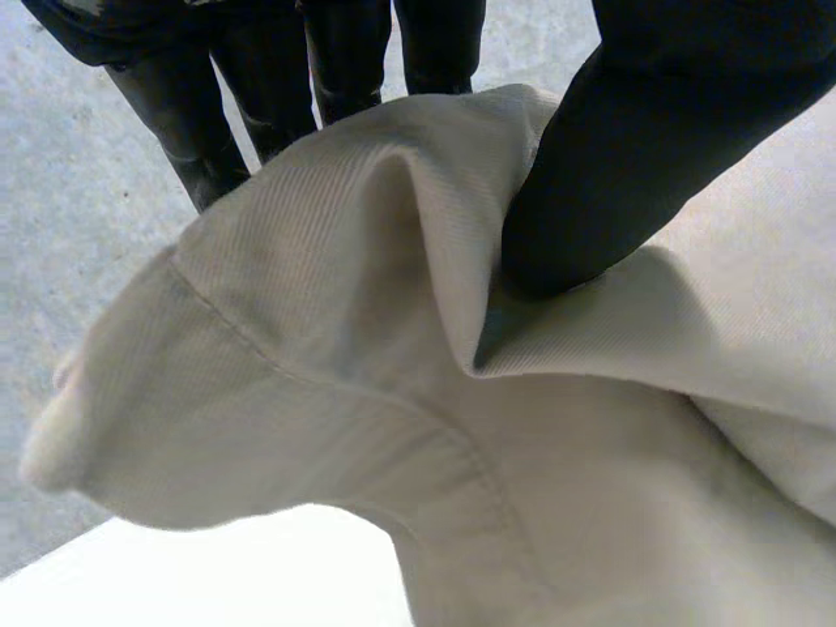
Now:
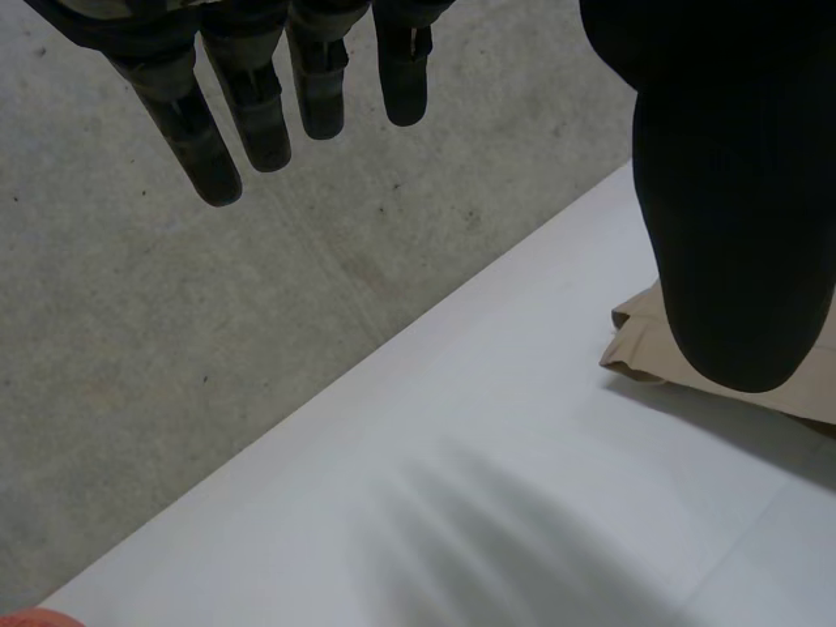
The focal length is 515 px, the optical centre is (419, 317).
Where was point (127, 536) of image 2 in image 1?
[38, 558]
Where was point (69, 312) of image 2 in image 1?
[19, 309]
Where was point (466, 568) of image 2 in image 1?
out of view
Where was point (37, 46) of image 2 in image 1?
[35, 20]
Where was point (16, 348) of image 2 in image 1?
out of view
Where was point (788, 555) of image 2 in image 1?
out of view
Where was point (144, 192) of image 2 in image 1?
[126, 194]
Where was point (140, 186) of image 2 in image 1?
[123, 186]
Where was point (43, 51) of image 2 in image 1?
[42, 27]
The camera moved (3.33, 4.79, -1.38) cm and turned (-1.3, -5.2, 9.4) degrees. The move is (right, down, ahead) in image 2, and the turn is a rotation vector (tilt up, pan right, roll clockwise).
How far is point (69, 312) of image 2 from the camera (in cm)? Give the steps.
Same point in image 1: (19, 309)
Lens distortion: small
With the camera's turn undone = (19, 309) rotated by (1.3, 5.2, -9.4) degrees = (92, 356)
Shift in y = 356 - 312 = 44 px
Pixels from centre = 356 - 317 = 39 px
Depth = (focal length × move down - pixels from centre × move ahead) / shift = (515 × 4.79 - 39 × (-1.38)) / 44 = (2466.85 - (-53.82)) / 44 = 2520.67 / 44 = 57.3 cm
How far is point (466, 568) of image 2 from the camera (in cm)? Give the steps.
Same point in image 1: out of view, so can't triangulate
Depth by eye ≈ 25.3 cm
